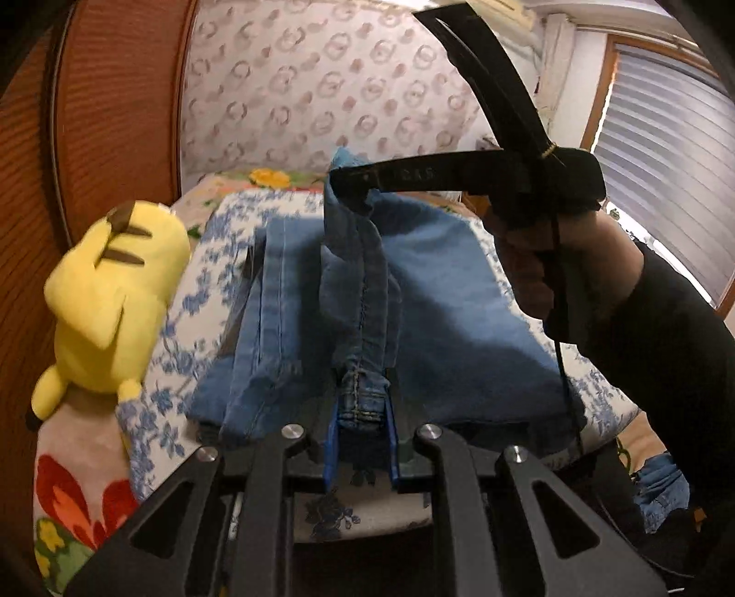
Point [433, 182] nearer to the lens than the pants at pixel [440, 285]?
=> yes
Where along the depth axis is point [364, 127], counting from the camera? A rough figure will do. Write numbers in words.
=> one hundred eighty-two centimetres
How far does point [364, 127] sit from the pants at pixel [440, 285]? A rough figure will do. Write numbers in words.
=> two hundred five centimetres
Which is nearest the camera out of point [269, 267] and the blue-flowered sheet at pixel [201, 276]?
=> point [269, 267]
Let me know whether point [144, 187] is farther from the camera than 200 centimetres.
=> no
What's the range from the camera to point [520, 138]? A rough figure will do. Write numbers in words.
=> ten centimetres
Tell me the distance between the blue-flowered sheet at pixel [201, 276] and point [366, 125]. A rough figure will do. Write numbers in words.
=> two hundred five centimetres
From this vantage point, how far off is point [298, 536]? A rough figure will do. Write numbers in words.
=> twelve centimetres
